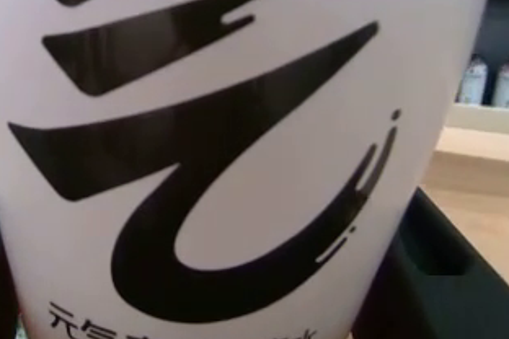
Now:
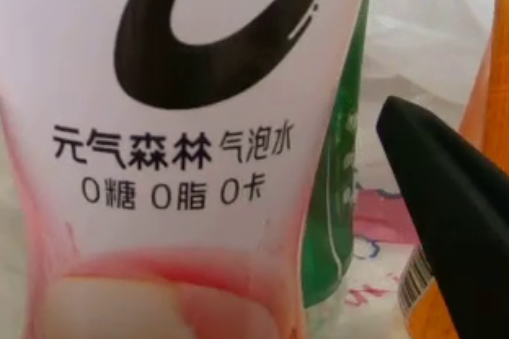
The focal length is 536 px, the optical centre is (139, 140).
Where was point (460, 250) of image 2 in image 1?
on the gripper
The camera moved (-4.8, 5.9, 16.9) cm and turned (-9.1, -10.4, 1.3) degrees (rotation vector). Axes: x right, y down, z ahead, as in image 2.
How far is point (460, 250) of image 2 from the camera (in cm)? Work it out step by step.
Same point in image 1: it moves with the camera, so can't triangulate
Estimated depth ≈ 9.1 cm
